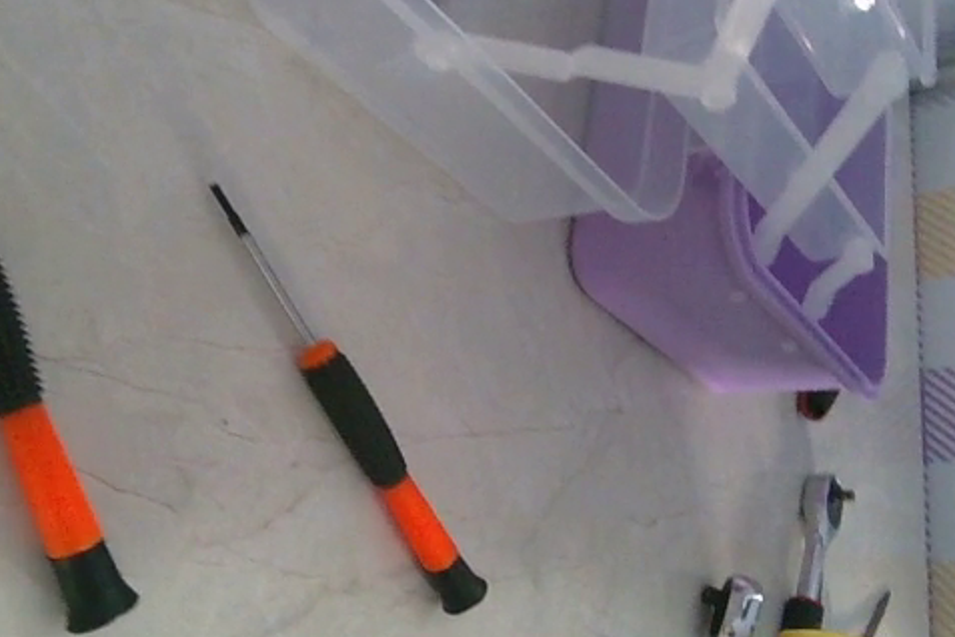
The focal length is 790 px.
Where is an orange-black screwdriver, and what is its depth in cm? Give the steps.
Pixel: (329, 375)
Edge pixels: (213, 185), (472, 606)
Apparent span = √((472 - 213)² + (606 - 185)²) = 494 px
Actual span ≈ 14.5 cm
Distance = focal length · actual span / apparent span = 790 · 14.5 / 494 = 23.2 cm
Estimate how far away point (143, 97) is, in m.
0.194
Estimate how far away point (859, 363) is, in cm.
33.9
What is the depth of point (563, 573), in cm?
29.6
